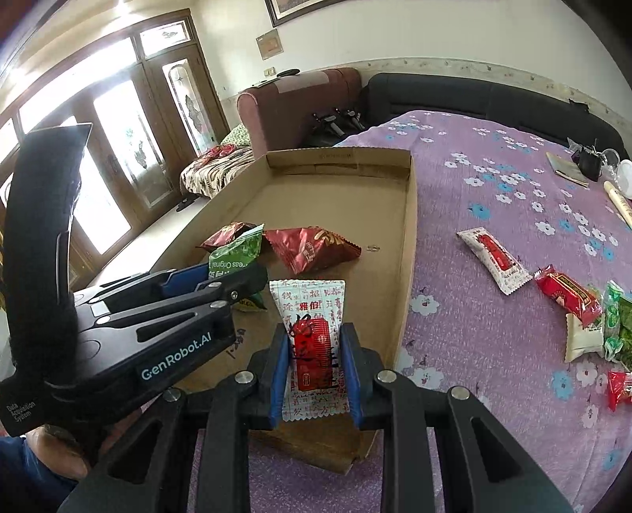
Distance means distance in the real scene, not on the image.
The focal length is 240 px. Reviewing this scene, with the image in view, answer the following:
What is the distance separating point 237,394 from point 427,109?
160.4cm

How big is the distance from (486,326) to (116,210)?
10.096 feet

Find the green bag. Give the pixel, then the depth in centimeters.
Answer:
[235, 253], 16.1 centimeters

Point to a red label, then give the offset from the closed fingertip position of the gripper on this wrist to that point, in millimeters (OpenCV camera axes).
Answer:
(312,328), offset (-3, -8, -18)

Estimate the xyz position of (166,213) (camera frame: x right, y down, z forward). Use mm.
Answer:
(-1766, -630, 2447)

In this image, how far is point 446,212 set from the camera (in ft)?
0.728

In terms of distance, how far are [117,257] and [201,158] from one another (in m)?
1.482

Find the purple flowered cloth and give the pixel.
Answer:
[493, 205]

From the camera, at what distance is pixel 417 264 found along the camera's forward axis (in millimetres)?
184

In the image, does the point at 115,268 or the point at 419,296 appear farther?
the point at 115,268

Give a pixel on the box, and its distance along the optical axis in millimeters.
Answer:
[335,190], 278 millimeters

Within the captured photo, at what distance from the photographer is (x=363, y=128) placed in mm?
1295

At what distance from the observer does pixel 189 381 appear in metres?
0.142

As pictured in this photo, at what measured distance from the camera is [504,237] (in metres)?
0.179

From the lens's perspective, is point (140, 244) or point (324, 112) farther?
point (140, 244)

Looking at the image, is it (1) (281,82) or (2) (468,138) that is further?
(1) (281,82)

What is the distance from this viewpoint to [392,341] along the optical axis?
0.435ft

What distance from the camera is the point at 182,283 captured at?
14.5 cm

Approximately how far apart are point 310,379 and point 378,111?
1669 millimetres

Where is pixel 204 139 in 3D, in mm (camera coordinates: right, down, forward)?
(-1451, -1664, 2629)

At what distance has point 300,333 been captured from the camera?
110 mm
